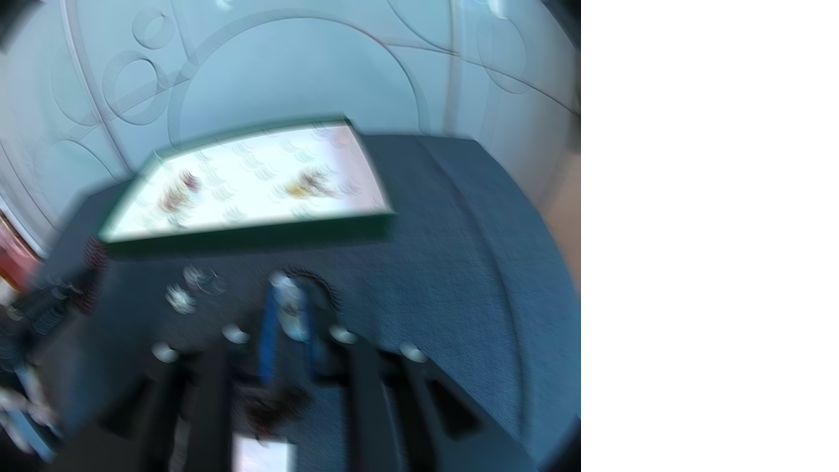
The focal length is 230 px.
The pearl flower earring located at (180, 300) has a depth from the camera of 0.167 m.
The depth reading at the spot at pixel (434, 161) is 0.255 m.
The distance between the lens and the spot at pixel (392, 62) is 0.268 m.
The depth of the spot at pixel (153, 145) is 0.401 m.
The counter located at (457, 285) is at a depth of 0.147 m.
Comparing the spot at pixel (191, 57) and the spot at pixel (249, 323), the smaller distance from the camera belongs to the spot at pixel (249, 323).
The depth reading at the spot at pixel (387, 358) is 0.068 m.
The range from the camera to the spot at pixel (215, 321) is 0.164 m.
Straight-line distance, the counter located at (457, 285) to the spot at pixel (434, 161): 0.187 m.
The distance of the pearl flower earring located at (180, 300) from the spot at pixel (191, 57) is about 0.377 m.
